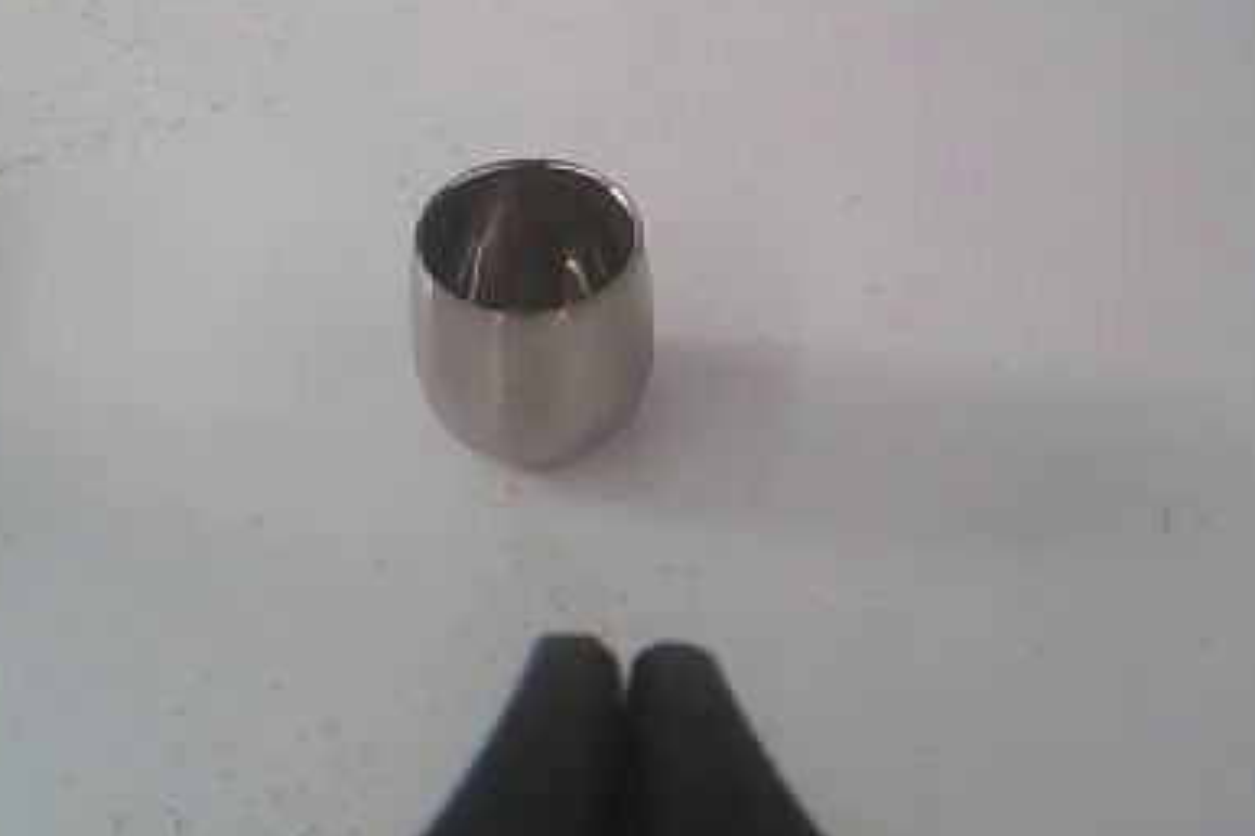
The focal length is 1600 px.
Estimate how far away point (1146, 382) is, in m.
0.52
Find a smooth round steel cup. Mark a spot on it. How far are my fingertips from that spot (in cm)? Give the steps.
Where the fingertips would meet: pixel (616, 764), depth ≈ 12.0 cm
Smooth round steel cup: pixel (531, 281), depth ≈ 50.4 cm
Ahead = object depth - fingertip depth = 50.4 - 12.0 = 38.4 cm
Right of the fingertips ≈ -2.9 cm
Down from the fingertips ≈ -5.0 cm
Straight-line distance = √(ahead² + right² + down²) = √(38.4² + (-2.9)² + (-5.0)²) = 38.8 cm
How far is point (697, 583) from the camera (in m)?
0.47
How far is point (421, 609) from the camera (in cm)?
46.6
